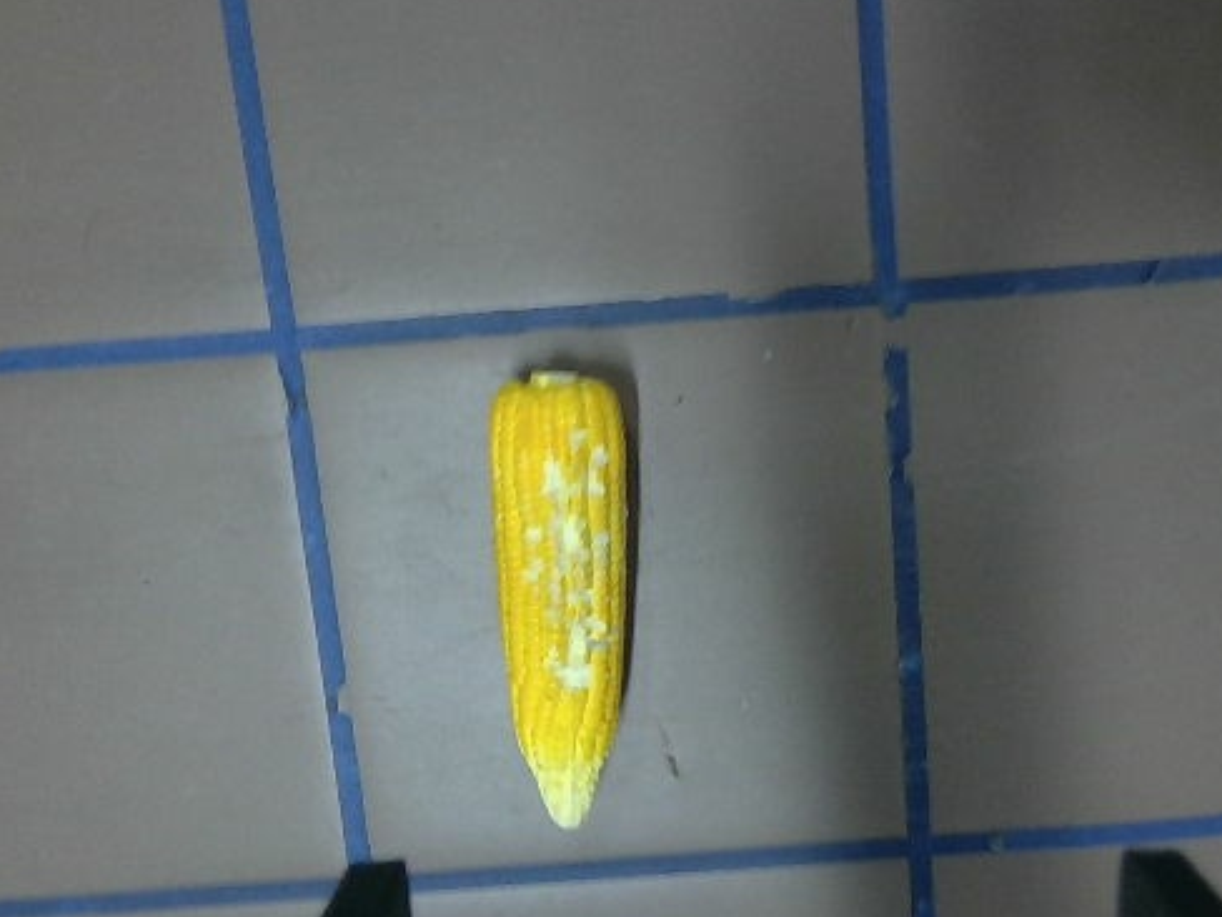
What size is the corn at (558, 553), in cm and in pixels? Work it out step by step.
Physical span ~ 18.4 cm
Edges: (558, 372), (558, 825)
Span in the image = 825 - 372 = 453 px
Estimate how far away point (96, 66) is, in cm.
44.0
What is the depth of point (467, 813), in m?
0.501
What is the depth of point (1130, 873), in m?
0.142
